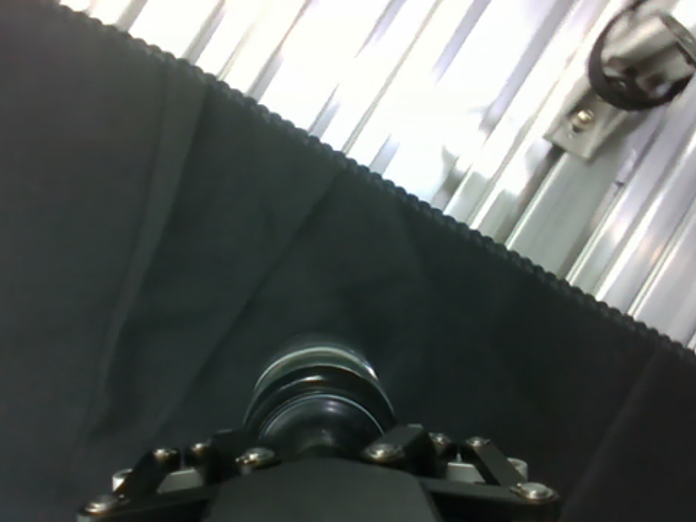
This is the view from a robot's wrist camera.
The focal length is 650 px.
Give me the depth of point (110, 411).
[1] 0.353 m
[2] 0.073 m
[3] 0.161 m
=> [1]
What's the distance from my viewpoint to point (110, 32)?
[1] 0.217 m
[2] 0.351 m
[3] 0.134 m
[4] 0.568 m
=> [2]
Estimate how far from the lens point (569, 180) is.
[1] 0.369 m
[2] 0.186 m
[3] 0.132 m
[4] 0.262 m
=> [1]
How far back from the lens is point (605, 57)?
[1] 0.707 m
[2] 0.326 m
[3] 1.532 m
[4] 3.323 m
=> [2]
Estimate the true distance between point (608, 65) and point (110, 32).
[1] 0.389 m
[2] 0.172 m
[3] 0.258 m
=> [3]
What's the distance to point (608, 65) from the camera position?
[1] 0.604 m
[2] 0.326 m
[3] 0.095 m
[4] 0.177 m
=> [2]
